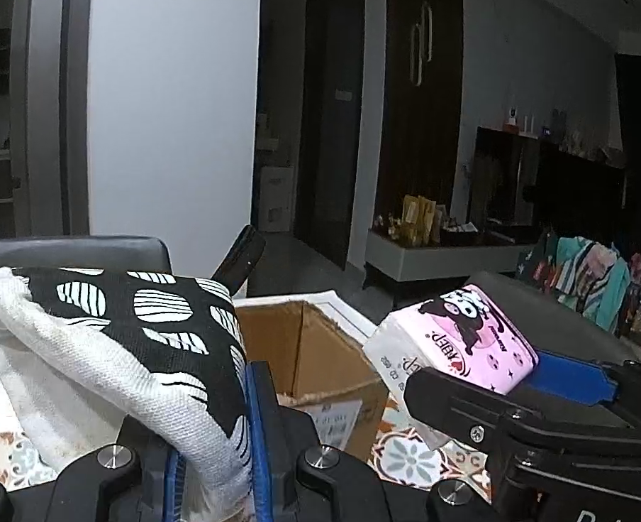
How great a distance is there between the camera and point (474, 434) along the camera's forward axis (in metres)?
0.120

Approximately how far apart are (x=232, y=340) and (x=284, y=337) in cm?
31.0

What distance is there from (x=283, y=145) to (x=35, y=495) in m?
3.861

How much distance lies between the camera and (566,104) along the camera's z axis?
11.032ft

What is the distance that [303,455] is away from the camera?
0.082m

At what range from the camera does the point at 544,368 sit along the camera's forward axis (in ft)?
0.592

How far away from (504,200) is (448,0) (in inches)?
57.75

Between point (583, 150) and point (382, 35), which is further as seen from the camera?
point (583, 150)

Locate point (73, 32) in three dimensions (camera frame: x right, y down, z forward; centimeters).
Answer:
(-74.9, -75.1, 109.5)

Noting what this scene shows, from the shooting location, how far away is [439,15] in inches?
99.18

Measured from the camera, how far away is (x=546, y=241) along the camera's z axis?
1.370 m

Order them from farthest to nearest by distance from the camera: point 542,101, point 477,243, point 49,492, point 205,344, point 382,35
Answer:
point 542,101, point 477,243, point 382,35, point 205,344, point 49,492

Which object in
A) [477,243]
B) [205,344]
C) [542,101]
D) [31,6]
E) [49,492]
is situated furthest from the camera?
[542,101]

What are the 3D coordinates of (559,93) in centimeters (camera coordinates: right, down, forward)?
(221.3, -143.3, 327.8)

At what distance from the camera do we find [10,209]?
2.612 meters

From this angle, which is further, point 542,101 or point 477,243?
point 542,101

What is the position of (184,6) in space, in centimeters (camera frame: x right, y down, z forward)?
(-40.8, -85.6, 123.1)

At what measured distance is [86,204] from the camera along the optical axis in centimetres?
129.9

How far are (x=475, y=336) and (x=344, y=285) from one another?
8.996 ft

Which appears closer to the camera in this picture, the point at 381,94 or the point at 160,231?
the point at 160,231

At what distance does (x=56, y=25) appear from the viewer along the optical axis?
1.144 meters

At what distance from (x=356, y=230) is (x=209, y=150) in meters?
1.685

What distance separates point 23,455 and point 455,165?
3.018m
